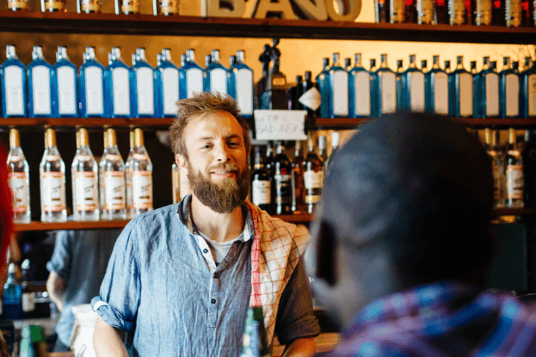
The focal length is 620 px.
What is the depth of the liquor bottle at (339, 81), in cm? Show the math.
Edge pixels: (338, 52), (338, 117)
Physical size ≈ 28.5 cm
Size in pixels = 117 - 52 = 65 px
Depth = focal length * physical size / size in pixels = 620 * 28.5 / 65 = 271.8 cm
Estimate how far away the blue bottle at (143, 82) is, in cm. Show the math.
Edge pixels: (141, 47), (142, 117)
Physical size ≈ 28.1 cm
Size in pixels = sqrt((142 - 141)^2 + (117 - 47)^2) = 70 px
Depth = focal length * physical size / size in pixels = 620 * 28.1 / 70 = 248.9 cm
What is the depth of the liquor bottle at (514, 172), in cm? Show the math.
Edge pixels: (513, 128), (513, 207)
Physical size ≈ 36.9 cm
Size in pixels = 207 - 128 = 79 px
Depth = focal length * physical size / size in pixels = 620 * 36.9 / 79 = 289.6 cm
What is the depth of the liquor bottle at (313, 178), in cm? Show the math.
Edge pixels: (310, 134), (307, 211)
Physical size ≈ 33.8 cm
Size in pixels = sqrt((310 - 307)^2 + (211 - 134)^2) = 77 px
Depth = focal length * physical size / size in pixels = 620 * 33.8 / 77 = 272.2 cm
